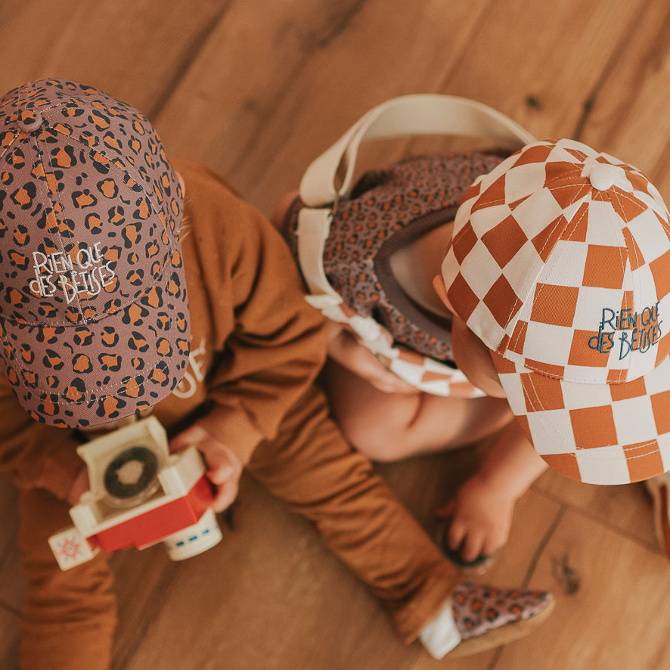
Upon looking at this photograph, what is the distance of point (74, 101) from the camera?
0.51 metres

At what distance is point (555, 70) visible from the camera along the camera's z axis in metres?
1.00

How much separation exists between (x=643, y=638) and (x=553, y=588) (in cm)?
12

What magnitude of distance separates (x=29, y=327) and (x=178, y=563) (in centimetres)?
43

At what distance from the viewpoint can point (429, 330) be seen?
2.31 ft

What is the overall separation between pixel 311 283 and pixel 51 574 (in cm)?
42

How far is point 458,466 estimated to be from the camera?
0.91 metres

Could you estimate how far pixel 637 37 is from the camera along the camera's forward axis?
101cm

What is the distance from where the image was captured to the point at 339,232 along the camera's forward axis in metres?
0.72

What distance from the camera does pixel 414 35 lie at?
1.00 metres

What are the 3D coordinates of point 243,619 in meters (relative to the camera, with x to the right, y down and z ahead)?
(-0.11, 0.34, 0.84)

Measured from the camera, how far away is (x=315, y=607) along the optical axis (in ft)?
2.80

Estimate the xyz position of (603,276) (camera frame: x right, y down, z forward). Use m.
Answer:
(0.18, -0.04, 0.51)

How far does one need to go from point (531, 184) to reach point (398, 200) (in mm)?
183

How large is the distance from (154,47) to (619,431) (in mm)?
761

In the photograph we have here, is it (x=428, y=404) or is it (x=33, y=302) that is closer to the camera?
(x=33, y=302)

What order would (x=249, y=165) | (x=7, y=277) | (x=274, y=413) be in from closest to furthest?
(x=7, y=277) → (x=274, y=413) → (x=249, y=165)

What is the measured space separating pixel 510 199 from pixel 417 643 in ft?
1.80

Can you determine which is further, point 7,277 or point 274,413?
point 274,413

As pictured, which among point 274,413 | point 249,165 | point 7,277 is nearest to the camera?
point 7,277

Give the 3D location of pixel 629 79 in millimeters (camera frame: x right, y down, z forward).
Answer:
(385, -334, 995)

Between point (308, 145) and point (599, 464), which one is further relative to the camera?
point (308, 145)

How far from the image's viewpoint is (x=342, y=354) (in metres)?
0.82
